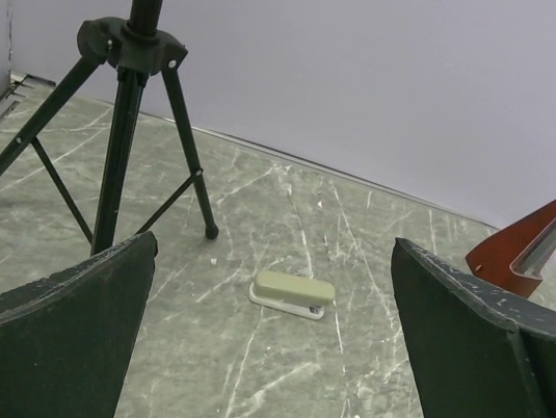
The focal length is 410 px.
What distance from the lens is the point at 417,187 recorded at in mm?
876

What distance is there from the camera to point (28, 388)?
7.9cm

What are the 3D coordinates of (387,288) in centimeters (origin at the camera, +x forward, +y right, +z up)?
(64.3, 17.3, -12.5)

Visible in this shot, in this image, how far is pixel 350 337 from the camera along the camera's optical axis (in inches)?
21.58

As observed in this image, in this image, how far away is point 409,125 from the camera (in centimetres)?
76.8

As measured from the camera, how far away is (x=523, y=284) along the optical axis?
70.2 cm

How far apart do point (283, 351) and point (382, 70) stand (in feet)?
1.603

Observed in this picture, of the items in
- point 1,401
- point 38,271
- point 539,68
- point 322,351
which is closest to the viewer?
point 1,401

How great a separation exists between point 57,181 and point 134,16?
0.216 metres

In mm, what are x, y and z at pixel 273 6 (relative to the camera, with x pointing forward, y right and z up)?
(617, -6, 313)

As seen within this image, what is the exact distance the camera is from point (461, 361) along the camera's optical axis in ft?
0.292

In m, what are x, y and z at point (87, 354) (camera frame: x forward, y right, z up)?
(0.102, -0.047, -0.036)

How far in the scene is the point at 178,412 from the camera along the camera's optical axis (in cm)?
40.4

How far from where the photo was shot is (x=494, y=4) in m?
0.608

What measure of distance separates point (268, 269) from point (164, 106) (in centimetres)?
38.8

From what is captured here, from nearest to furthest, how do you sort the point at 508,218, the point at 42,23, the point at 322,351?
the point at 322,351
the point at 42,23
the point at 508,218

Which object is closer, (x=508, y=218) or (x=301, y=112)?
(x=301, y=112)

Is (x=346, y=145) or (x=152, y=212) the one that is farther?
(x=346, y=145)

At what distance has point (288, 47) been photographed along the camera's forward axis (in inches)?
26.15

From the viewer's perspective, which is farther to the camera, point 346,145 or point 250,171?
point 346,145

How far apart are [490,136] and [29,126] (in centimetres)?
76.5

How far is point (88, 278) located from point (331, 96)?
2.230ft

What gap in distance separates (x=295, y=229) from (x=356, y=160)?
0.837ft
